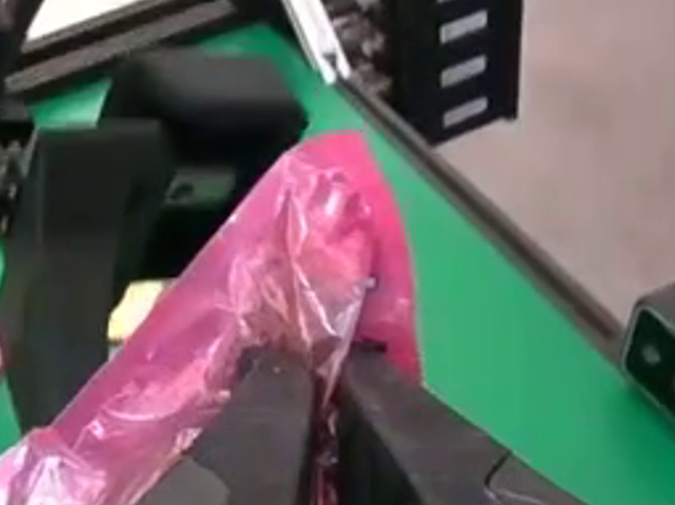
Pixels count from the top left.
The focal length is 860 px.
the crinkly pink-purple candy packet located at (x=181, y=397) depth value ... 4.2 inches
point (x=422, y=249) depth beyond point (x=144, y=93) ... 11.2 inches
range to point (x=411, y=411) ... 3.4 inches
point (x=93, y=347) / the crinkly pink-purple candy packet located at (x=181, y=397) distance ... 1.9 inches
